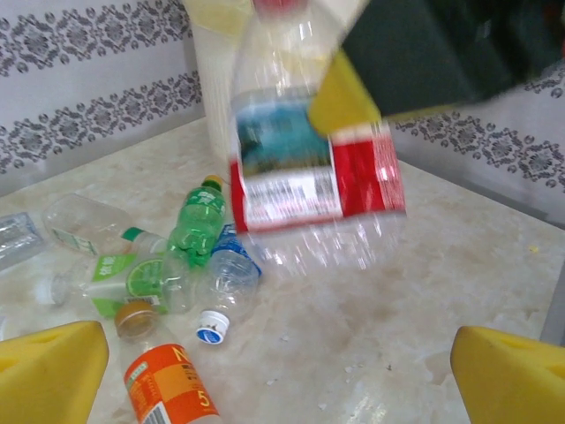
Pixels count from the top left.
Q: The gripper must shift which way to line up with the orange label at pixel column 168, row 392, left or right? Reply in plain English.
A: My answer: left.
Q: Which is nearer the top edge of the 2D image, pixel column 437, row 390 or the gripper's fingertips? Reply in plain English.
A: The gripper's fingertips are nearer the top of the 2D image than pixel column 437, row 390.
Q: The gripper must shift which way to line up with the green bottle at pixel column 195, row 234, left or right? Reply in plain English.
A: My answer: left.
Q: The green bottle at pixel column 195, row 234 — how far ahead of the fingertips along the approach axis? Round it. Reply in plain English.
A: 30 cm more.
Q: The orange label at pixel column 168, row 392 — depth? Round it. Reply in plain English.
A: That's 28 cm.
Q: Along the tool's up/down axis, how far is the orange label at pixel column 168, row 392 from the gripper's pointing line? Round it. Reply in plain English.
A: You need 18 cm down.
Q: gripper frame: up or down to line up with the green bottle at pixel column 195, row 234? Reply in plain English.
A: Move the gripper down.
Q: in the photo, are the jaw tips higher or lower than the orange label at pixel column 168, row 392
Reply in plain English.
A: The jaw tips are higher in the photo.
